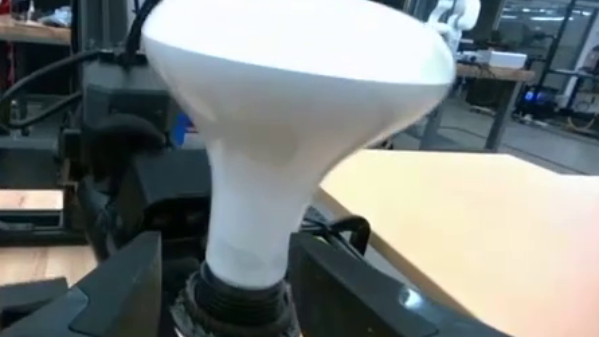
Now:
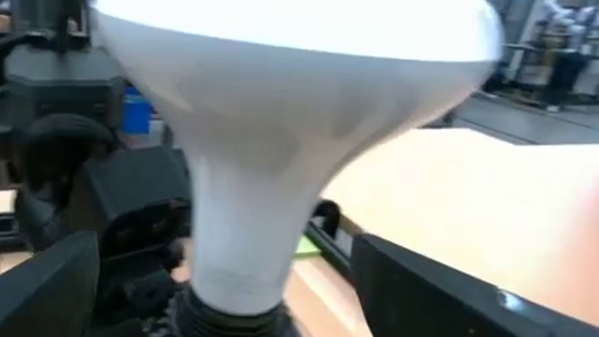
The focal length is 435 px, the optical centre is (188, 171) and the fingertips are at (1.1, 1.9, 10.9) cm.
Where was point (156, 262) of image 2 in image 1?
[190, 251]
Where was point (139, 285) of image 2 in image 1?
[171, 266]
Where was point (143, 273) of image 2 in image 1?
[176, 257]
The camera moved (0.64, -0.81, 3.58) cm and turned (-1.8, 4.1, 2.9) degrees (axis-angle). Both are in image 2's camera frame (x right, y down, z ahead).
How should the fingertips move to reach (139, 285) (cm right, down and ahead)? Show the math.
Same point in image 1: (171, 266)
Lens distortion: small
Corrected for the turn = (171, 266) rotated by (1.8, -4.1, -2.9) degrees = (144, 254)
Shift in y = 254 - 285 = -31 px
Pixels from centre = 254 - 171 = 83 px
Depth = (focal length * move down - pixels from centre * move ahead) / shift = (435 * (-0.81) - 83 * 3.58) / (-31) = (-352.35 - 297.14) / (-31) = -649.49 / (-31) = 21.0 cm
Right of the camera = (x - centre x) * depth / focal length = (139 - 188) * 21.0 / 435 = -2.4 cm
Down from the camera = (y - centre y) * depth / focal length = (285 - 171) * 21.0 / 435 = 5.5 cm
From the fingertips = (right, down, depth) - fingertips = (-2.4, 5.5, 21.0) - (1.1, 1.9, 10.9) = (-3.5, 3.6, 10.1) cm
If I closed now, would that point be between the fingertips? no
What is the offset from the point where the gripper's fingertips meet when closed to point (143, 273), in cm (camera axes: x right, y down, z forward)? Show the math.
Same point in image 1: (176, 257)
Lens distortion: small
Corrected for the turn = (176, 257) rotated by (1.8, -4.1, -2.9) degrees = (149, 244)
Shift in y = 244 - 273 = -29 px
Pixels from centre = 244 - 171 = 73 px
Depth = (focal length * move down - pixels from centre * move ahead) / shift = (435 * (-0.81) - 73 * 3.58) / (-29) = (-352.35 - 261.34) / (-29) = -613.69 / (-29) = 21.2 cm
Right of the camera = (x - centre x) * depth / focal length = (143 - 188) * 21.2 / 435 = -2.2 cm
Down from the camera = (y - centre y) * depth / focal length = (273 - 171) * 21.2 / 435 = 5.0 cm
From the fingertips = (right, down, depth) - fingertips = (-2.2, 5.0, 21.2) - (1.1, 1.9, 10.9) = (-3.3, 3.1, 10.3) cm
If I closed now, would that point be between the fingertips? no
